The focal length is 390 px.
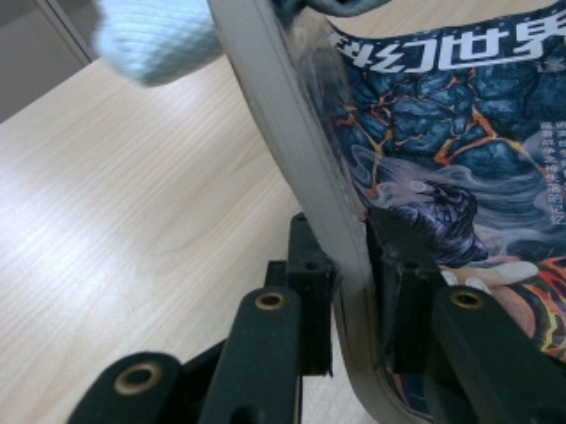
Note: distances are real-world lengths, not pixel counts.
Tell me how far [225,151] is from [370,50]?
127 millimetres

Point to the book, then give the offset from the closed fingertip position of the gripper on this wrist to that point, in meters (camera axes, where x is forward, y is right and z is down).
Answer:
[506, 177], offset (0.005, 0.053, -0.019)

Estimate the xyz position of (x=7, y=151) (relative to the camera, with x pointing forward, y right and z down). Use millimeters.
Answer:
(377, -255, -57)

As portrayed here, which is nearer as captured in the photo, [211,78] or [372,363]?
[372,363]

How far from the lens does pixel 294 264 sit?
79 mm

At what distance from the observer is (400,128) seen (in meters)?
0.14

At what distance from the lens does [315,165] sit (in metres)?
0.07

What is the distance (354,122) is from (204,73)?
25.6 cm

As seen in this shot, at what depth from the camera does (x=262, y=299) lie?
0.07 meters

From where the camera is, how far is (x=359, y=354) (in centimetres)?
8.7

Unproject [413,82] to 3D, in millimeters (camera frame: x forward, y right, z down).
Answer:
(150, 52, -52)

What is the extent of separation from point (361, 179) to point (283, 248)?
74 millimetres

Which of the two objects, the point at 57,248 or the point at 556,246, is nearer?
the point at 556,246

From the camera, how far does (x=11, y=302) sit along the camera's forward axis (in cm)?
22.9

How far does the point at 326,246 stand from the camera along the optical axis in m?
0.08

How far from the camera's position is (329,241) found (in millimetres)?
81

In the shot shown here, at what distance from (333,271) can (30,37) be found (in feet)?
5.22

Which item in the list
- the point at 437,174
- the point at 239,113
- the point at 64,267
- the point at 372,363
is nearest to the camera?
the point at 372,363
